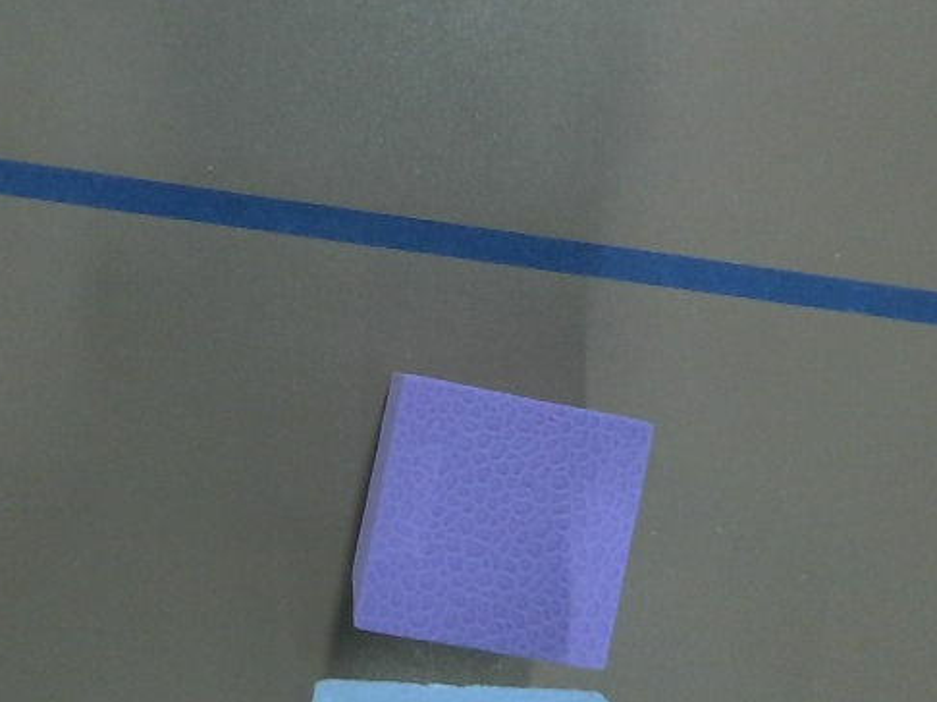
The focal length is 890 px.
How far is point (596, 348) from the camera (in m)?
0.268
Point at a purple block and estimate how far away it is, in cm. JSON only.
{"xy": [506, 496], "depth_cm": 20.7}
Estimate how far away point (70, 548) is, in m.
0.260
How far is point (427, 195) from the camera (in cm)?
26.3
